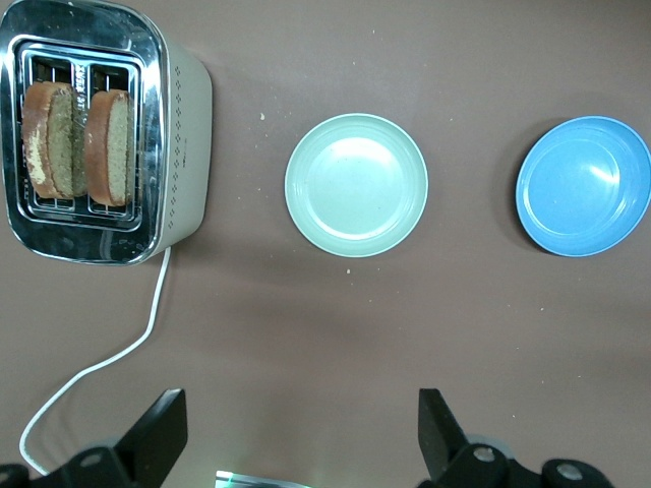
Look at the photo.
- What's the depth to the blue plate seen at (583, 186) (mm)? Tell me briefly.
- 569 mm.
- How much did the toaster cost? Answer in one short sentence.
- The photo doesn't show what the toaster cost.
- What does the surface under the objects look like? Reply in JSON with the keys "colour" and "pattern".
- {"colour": "greyish brown", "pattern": "plain"}
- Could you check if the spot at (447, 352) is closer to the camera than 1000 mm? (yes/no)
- Yes.
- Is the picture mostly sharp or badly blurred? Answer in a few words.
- Mostly sharp
